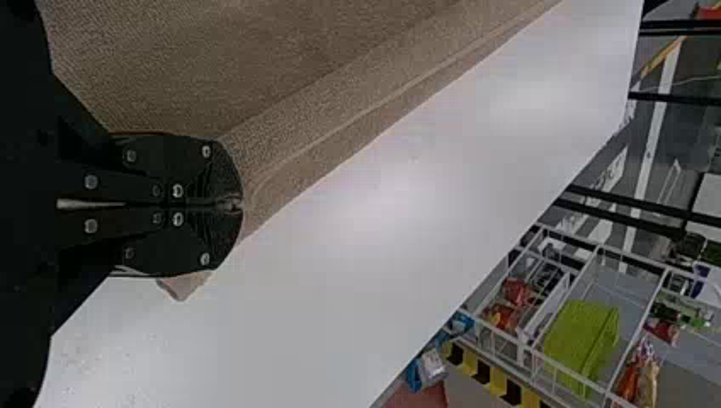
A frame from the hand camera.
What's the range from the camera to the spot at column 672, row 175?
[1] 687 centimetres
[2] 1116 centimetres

1

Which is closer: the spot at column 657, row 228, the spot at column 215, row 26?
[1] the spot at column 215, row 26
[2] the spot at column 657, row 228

1

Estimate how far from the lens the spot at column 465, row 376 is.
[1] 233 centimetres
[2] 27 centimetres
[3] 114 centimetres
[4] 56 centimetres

1

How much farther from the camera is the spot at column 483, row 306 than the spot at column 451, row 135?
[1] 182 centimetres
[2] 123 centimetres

2

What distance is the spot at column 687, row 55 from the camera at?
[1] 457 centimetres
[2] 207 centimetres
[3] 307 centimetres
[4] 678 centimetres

1

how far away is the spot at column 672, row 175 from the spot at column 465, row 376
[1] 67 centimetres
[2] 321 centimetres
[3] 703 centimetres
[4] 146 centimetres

3

